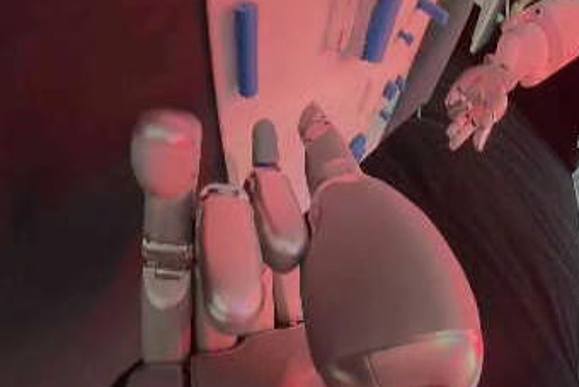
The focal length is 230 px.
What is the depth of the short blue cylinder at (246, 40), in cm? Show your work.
Real span: about 4.9 cm
Endpoints: (246, 2), (246, 96)
Span in the image = 96 - 2 = 94 px
Depth = focal length * real span / span in the image = 230 * 4.9 / 94 = 12.0 cm
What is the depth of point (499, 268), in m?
0.87
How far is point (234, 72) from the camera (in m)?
0.14
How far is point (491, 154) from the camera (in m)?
1.23
